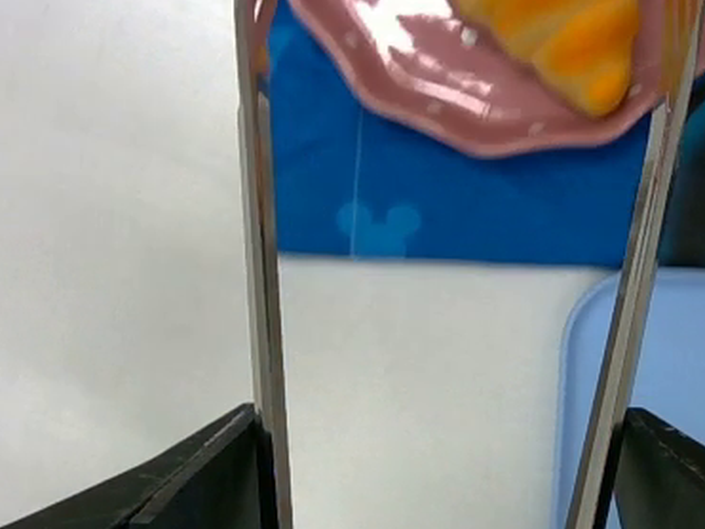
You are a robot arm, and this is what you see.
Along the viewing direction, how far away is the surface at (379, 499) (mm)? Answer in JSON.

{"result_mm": 340}

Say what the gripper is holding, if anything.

Nothing

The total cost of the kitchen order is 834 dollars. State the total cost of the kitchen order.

The total cost of the kitchen order is 834 dollars.

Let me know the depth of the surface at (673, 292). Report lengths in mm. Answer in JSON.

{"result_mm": 306}

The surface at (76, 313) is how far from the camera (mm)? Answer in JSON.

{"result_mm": 362}

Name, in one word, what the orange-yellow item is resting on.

Plate

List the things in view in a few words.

Pink plate, orange-yellow bread-like item, blue cloth, light blue tray, gripper fingers, white surface

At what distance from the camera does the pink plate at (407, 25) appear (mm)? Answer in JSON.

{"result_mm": 317}

